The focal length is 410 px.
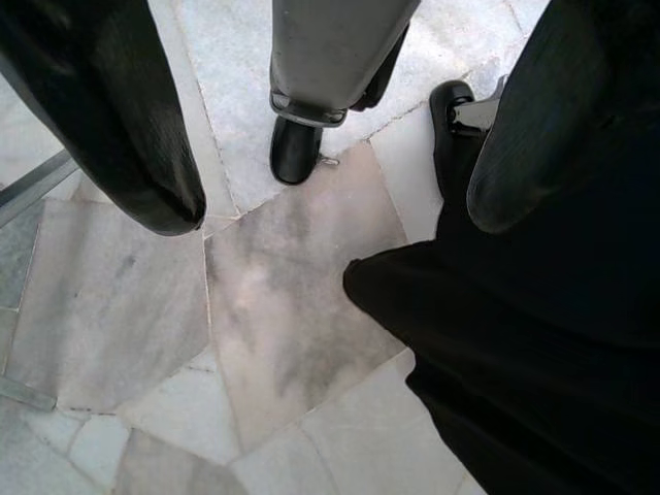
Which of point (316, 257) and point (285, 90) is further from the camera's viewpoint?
point (316, 257)

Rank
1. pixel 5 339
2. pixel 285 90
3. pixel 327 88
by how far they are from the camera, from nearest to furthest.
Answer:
pixel 327 88 → pixel 285 90 → pixel 5 339

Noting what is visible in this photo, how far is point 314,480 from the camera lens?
2.129 feet

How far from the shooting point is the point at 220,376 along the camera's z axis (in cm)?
63.1

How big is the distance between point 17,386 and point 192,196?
27.85 inches

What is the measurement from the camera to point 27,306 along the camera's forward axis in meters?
0.605

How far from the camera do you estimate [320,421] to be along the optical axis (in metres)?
0.647

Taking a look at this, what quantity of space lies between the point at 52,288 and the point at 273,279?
13.13 inches

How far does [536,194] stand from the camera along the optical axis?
8.0cm

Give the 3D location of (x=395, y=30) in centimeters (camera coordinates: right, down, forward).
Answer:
(2.8, -9.4, 16.7)

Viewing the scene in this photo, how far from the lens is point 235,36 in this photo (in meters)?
0.597

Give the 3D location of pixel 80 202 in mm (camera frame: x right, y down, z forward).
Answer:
(-373, -82, 605)

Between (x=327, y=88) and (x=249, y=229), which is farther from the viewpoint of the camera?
(x=249, y=229)

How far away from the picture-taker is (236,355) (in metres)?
0.632

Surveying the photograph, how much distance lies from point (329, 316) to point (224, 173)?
272 mm

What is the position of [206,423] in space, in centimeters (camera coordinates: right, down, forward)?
(-19.1, 26.0, 63.2)

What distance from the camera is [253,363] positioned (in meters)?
0.635

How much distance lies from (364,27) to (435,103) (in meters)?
0.487

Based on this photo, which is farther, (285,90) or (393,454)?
(393,454)

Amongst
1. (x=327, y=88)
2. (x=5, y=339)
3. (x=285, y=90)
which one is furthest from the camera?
(x=5, y=339)

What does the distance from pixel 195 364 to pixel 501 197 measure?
619 millimetres

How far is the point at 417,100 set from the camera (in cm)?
62.6

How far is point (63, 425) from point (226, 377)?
0.841ft
